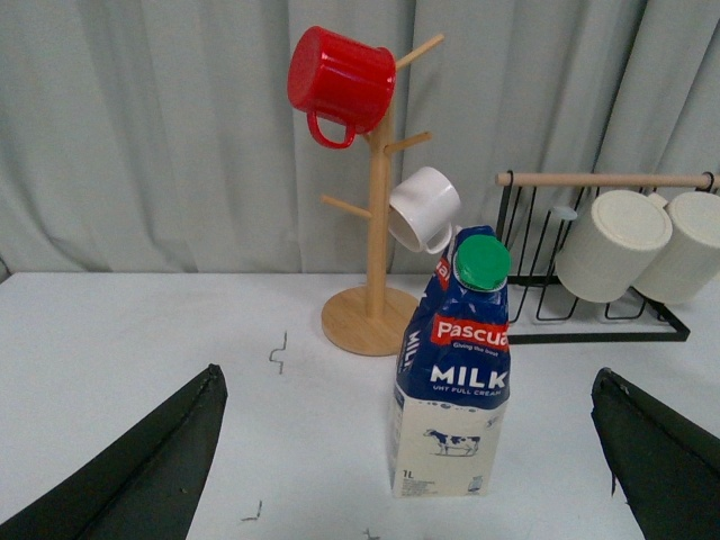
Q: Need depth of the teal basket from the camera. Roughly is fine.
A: Teal basket not visible
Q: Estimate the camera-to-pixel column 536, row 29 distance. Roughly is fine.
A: 45 cm
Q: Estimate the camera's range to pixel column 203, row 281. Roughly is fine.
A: 61 cm
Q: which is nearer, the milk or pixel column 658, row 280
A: The milk
